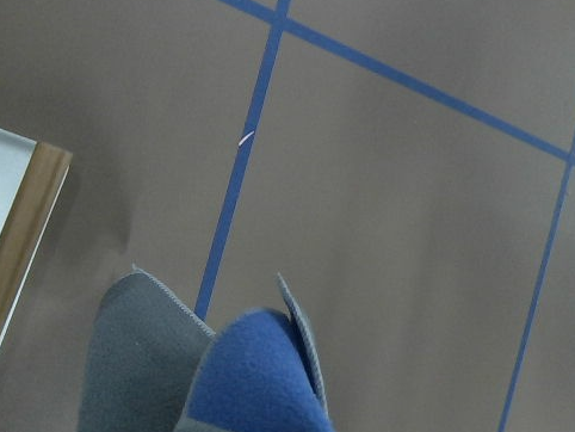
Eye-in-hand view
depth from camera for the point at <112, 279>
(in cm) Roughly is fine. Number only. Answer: 36
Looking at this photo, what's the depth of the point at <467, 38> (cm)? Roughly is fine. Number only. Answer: 50
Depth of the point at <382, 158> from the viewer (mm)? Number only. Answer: 467
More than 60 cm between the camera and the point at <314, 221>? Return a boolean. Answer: false
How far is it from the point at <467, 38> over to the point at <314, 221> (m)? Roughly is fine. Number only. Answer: 0.22
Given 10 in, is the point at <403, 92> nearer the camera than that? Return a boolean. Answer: false
